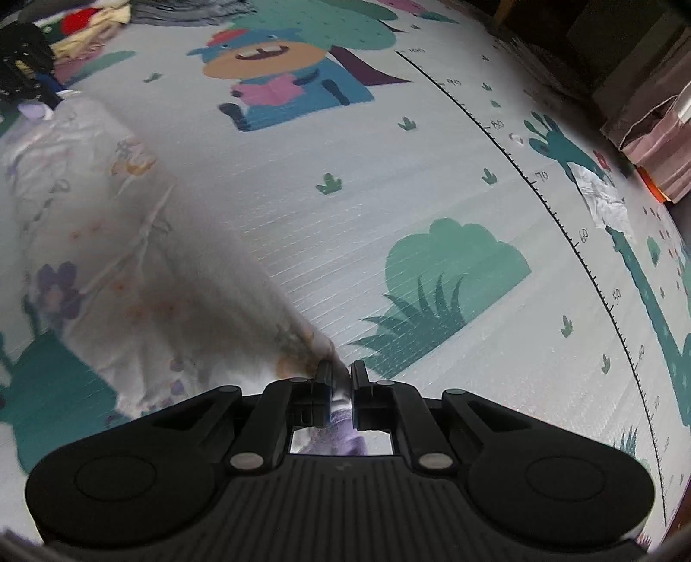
Operator: From where this photo was taken, how far away is the spot at pixel [380, 149]? No need to be exact.
Robot: about 307 mm
Operator: Q: distance between the spot at pixel [106, 108] and the spot at pixel [150, 76]? No need to be exact.
Robot: about 76 mm
Operator: Looking at this photo, what's the depth of the spot at pixel [509, 66]? No need to be exact.
Robot: about 502 mm
